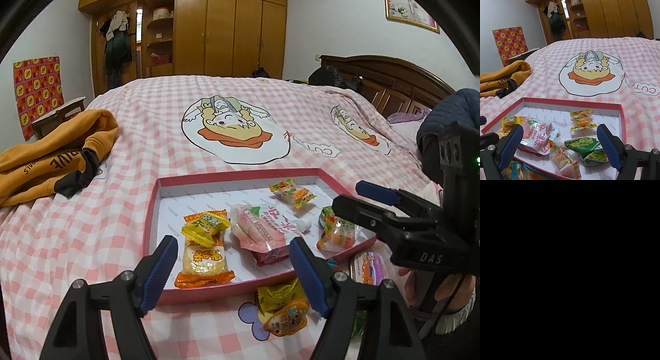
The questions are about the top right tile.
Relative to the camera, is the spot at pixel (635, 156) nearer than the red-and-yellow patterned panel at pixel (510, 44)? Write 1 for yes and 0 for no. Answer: 1
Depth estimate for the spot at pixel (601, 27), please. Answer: 213.7 cm
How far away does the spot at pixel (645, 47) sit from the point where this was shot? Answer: 46.1 cm
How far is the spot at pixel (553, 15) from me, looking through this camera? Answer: 240.5 cm
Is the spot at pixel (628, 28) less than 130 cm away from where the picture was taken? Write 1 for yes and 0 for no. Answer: 0
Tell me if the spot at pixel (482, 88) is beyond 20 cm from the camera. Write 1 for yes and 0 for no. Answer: 1
